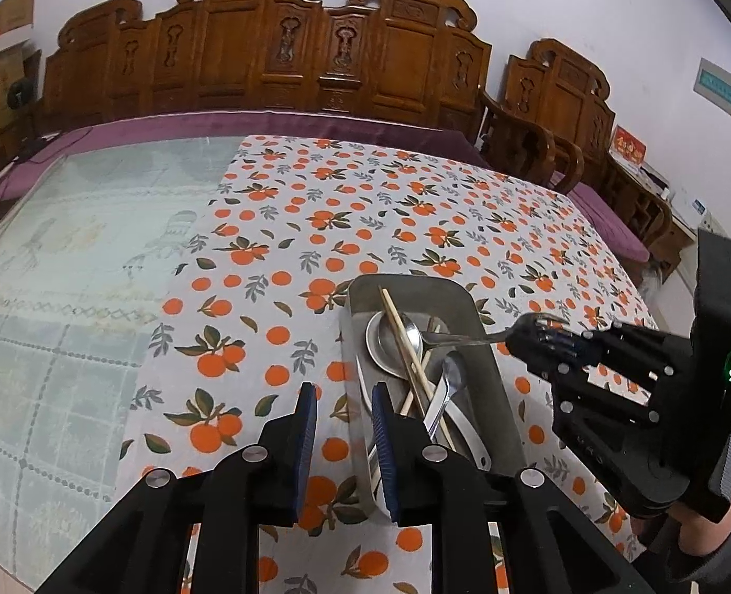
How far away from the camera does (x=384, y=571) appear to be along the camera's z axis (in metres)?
0.172

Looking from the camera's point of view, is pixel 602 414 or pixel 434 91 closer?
pixel 602 414

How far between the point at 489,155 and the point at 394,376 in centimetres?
106.6

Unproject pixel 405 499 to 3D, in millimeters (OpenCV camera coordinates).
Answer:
(11, 50, 69)

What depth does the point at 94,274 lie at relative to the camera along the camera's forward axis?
0.297 metres

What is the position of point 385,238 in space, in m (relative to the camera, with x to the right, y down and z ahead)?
(0.026, -0.078, 0.424)

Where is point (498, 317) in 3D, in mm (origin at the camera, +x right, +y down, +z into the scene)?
(163, 23, 369)

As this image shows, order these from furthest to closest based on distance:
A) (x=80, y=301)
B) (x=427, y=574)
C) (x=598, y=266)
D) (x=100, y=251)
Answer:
(x=598, y=266) → (x=100, y=251) → (x=80, y=301) → (x=427, y=574)

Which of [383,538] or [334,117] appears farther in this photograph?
[334,117]

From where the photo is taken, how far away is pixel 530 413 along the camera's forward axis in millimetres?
288

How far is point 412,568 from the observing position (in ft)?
0.578

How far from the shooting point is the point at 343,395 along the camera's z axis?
10.51 inches

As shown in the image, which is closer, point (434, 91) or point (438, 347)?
point (438, 347)

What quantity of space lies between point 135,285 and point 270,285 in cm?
16.4

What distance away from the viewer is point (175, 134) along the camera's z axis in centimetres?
83.3

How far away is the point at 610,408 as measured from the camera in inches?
4.76

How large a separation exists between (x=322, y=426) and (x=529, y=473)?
0.201m

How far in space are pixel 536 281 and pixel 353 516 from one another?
0.404 meters

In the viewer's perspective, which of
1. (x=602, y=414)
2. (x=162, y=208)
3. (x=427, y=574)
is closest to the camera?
(x=602, y=414)

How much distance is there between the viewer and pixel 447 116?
1.162 m

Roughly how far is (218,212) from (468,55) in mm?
1257

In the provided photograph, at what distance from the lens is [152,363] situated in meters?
0.242

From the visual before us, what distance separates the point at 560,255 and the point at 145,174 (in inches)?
30.37
